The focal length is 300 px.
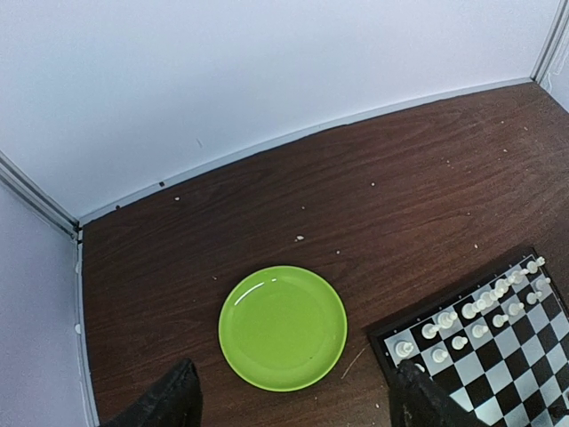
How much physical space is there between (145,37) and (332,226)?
0.36 metres

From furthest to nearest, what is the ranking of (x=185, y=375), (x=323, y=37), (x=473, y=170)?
(x=473, y=170), (x=323, y=37), (x=185, y=375)

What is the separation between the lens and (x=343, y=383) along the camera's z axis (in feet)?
1.01

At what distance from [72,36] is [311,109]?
1.276 ft

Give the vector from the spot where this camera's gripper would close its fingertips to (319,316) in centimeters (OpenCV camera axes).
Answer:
(3.1, 5.9, 25.0)

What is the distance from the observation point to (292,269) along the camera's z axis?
14.40 inches

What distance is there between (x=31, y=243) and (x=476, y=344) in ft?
2.20

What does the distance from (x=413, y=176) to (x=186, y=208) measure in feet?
1.18

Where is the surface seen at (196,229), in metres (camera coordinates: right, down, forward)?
(-0.143, 0.010, 0.432)

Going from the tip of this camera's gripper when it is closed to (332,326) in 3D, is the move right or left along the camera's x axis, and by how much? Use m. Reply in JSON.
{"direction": "right", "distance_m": 0.045}

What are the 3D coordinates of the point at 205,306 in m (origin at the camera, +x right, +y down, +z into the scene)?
(-0.114, 0.111, 0.372)

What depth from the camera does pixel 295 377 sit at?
1.015 feet

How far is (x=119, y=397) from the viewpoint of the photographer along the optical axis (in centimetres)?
31.5

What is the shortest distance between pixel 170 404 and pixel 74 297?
51.8 cm

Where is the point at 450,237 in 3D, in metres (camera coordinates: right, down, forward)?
(0.222, 0.021, 0.381)

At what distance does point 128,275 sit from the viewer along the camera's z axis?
40.6cm

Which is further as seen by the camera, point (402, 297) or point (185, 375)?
point (402, 297)

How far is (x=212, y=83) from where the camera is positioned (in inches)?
15.44

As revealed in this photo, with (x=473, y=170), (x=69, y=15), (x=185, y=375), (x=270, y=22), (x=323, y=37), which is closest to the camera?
(x=185, y=375)

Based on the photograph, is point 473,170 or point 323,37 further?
point 473,170

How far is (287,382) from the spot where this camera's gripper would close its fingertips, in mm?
249

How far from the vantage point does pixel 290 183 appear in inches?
17.87

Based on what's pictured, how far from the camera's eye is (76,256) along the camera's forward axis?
46.8cm

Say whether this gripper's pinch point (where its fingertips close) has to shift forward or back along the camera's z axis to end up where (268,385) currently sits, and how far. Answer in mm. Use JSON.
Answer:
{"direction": "forward", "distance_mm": 210}

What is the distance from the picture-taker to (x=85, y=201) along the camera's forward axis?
0.47 metres

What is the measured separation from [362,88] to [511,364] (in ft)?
1.58

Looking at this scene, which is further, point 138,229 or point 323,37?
point 138,229
